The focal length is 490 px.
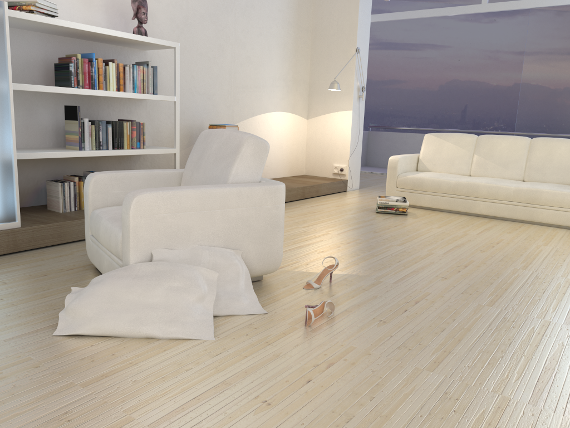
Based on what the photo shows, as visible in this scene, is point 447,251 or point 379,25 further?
point 379,25

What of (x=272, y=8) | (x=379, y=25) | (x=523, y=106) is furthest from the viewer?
(x=379, y=25)

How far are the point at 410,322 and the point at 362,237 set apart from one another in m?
1.77

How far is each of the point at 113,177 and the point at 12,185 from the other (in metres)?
0.75

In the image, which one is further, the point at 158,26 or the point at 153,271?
the point at 158,26

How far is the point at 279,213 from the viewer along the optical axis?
8.99 feet

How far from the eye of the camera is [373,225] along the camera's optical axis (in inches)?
181

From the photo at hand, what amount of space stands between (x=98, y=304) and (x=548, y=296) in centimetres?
240

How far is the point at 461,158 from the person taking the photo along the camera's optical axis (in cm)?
582

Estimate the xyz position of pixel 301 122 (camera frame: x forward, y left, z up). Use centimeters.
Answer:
(690, -24, 127)

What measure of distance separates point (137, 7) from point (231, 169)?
237 cm

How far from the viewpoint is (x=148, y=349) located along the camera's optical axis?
1985 millimetres

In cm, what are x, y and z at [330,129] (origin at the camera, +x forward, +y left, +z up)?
(680, -63, 117)

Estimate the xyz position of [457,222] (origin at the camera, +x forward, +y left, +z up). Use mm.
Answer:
(4892, -1713, -86)

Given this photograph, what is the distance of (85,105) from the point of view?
423 cm

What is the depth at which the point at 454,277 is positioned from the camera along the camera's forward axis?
310cm

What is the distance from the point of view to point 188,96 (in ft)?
16.9

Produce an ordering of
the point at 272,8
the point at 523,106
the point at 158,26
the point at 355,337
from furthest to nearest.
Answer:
the point at 523,106 → the point at 272,8 → the point at 158,26 → the point at 355,337

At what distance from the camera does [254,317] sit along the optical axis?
7.68 feet

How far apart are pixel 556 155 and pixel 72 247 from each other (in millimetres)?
4825

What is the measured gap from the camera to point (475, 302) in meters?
2.66

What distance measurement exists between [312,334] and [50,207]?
8.57 ft

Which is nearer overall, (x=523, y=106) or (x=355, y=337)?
(x=355, y=337)
